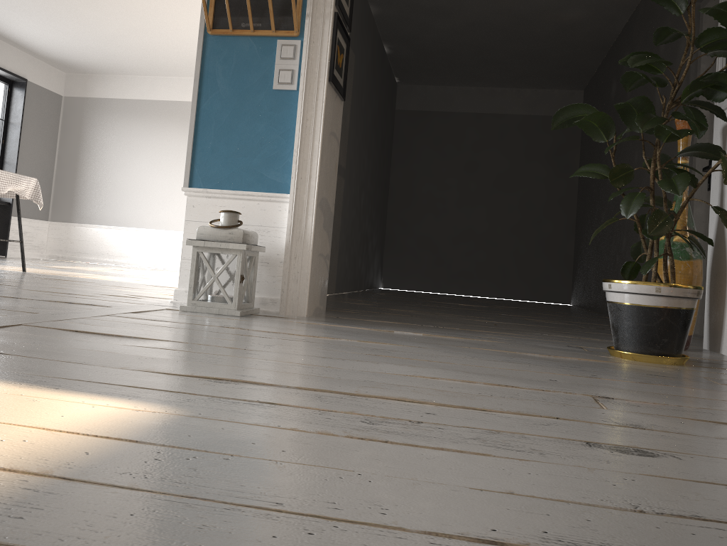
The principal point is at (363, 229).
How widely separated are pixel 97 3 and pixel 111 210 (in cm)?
366

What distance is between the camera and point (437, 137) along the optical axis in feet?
29.8

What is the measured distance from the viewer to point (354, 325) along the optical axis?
2816 mm

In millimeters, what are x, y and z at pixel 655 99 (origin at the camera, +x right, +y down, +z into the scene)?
(2419, -1076, 5201)

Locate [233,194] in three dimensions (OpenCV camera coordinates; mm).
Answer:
(-654, -179, 3170)

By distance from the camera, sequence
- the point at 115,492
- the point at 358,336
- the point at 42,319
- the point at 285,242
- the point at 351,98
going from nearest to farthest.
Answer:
the point at 115,492, the point at 42,319, the point at 358,336, the point at 285,242, the point at 351,98

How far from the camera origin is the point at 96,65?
31.4 feet

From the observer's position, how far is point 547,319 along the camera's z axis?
4576 mm

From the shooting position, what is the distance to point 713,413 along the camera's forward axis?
140 centimetres

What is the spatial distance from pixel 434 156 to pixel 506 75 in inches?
59.2

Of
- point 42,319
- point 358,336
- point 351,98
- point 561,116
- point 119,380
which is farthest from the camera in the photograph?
point 351,98

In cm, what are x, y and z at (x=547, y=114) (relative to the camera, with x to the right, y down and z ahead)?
(259, -163, 888)

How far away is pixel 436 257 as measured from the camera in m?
8.98

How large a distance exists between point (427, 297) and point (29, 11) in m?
5.82

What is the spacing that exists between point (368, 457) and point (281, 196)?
7.70 feet

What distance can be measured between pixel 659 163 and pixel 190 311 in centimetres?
205

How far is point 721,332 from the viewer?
9.64ft

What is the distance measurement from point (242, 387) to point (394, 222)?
790 centimetres

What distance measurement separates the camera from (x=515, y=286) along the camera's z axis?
8766 mm

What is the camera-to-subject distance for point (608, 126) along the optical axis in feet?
8.21

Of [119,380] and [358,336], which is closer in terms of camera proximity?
[119,380]

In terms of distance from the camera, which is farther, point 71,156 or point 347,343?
point 71,156

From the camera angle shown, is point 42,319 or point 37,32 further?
point 37,32
